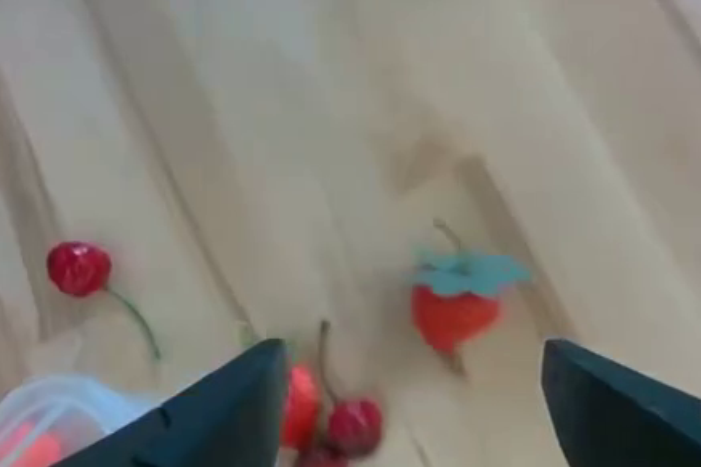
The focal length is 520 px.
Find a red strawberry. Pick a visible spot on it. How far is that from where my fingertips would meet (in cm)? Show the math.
Where the fingertips would meet: at (430, 364), depth ≈ 10.9 cm
Red strawberry: at (451, 316), depth ≈ 20.1 cm
Ahead = object depth - fingertip depth = 20.1 - 10.9 = 9.2 cm
Right of the fingertips ≈ 1.7 cm
Down from the fingertips ≈ -0.3 cm
Straight-line distance = √(ahead² + right² + down²) = √(9.2² + 1.7² + (-0.3)²) = 9.4 cm
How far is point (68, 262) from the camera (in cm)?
22.0
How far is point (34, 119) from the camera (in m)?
0.248
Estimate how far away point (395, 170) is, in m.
0.220
